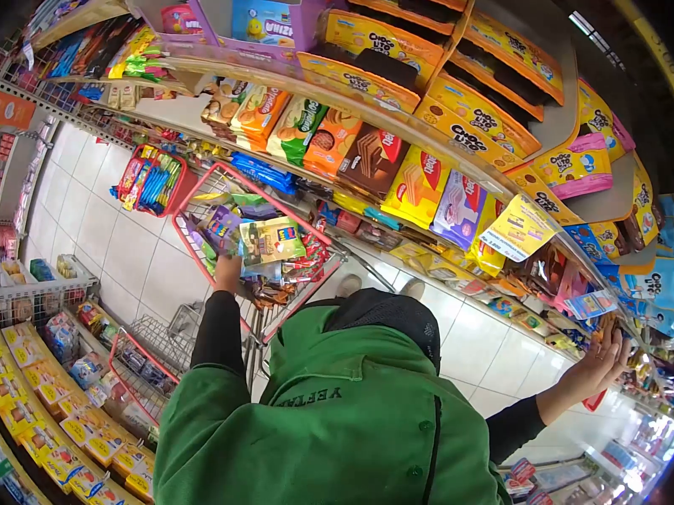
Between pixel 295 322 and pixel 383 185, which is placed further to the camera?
pixel 295 322

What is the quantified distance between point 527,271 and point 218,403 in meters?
0.451

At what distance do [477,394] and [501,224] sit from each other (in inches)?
53.94

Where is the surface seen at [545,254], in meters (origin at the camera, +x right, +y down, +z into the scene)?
(0.342, 0.002, 0.322)

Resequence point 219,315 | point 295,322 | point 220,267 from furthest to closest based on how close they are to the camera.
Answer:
point 220,267 → point 295,322 → point 219,315

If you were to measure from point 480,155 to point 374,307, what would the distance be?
26.5cm

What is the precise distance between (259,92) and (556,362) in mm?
2118

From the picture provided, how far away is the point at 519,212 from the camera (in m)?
0.225

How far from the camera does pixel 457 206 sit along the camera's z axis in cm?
40.7

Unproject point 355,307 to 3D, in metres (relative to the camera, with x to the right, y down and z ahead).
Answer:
(0.029, 0.087, 0.406)

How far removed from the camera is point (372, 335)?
34.1 centimetres

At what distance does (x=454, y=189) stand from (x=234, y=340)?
43.9cm

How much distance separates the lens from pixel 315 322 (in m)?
0.407

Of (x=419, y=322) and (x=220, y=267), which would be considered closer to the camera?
(x=419, y=322)

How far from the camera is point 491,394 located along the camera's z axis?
1.147 meters

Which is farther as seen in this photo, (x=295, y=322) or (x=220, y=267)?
(x=220, y=267)

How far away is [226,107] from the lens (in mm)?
361

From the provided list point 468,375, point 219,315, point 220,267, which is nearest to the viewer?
point 219,315

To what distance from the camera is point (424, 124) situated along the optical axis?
0.693 ft

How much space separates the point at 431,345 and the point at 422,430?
0.214m

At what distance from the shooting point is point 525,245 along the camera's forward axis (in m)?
0.247

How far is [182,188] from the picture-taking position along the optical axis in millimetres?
989

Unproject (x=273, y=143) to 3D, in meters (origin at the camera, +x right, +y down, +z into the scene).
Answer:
(-0.104, -0.181, 0.393)
